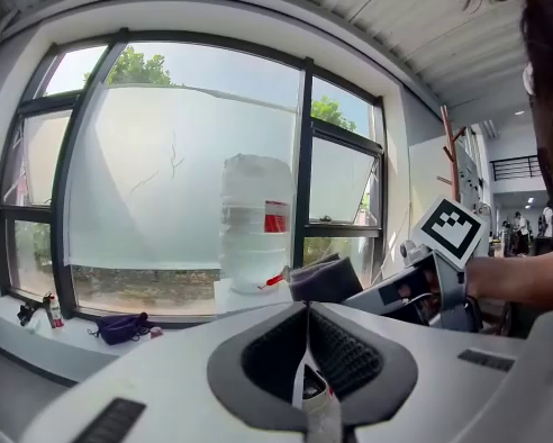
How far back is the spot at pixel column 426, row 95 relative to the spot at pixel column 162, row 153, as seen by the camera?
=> around 230mm
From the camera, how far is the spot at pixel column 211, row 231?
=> around 1106mm
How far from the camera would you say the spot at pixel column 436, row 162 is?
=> around 949mm
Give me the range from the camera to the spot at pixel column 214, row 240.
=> around 1111mm
